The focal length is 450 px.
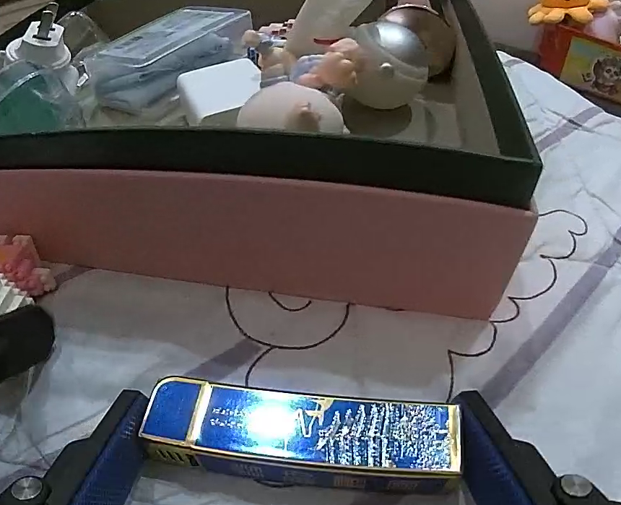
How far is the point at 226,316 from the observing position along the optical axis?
138 millimetres

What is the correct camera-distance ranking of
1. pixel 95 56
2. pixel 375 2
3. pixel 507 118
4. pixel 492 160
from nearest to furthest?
pixel 492 160, pixel 507 118, pixel 95 56, pixel 375 2

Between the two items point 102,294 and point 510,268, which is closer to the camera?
point 510,268

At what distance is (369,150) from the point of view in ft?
0.33

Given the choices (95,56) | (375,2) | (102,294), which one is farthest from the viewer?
(375,2)

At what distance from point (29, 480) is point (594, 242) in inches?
7.77

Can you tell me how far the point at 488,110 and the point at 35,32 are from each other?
217 mm

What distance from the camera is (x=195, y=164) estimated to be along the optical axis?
0.360ft

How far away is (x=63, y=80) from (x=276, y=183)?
0.480ft

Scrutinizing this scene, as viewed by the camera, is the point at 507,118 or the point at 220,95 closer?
the point at 507,118

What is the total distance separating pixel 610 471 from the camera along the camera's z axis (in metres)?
0.10

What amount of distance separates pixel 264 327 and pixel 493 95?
0.357ft

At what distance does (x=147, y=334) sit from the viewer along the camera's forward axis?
133 millimetres

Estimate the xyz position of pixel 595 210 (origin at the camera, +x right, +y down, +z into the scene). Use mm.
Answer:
(125, -20, 166)

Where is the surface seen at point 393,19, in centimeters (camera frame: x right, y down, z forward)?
(4.4, -12.4, 21.0)

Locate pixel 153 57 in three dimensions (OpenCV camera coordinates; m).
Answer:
(-0.078, -0.099, 0.199)

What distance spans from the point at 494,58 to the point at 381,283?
0.09 m

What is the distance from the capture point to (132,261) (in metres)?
0.14

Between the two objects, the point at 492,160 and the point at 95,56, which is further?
the point at 95,56

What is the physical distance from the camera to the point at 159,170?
0.11 m

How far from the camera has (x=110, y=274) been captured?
0.490 feet

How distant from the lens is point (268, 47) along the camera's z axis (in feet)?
0.71

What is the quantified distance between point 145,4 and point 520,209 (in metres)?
0.32
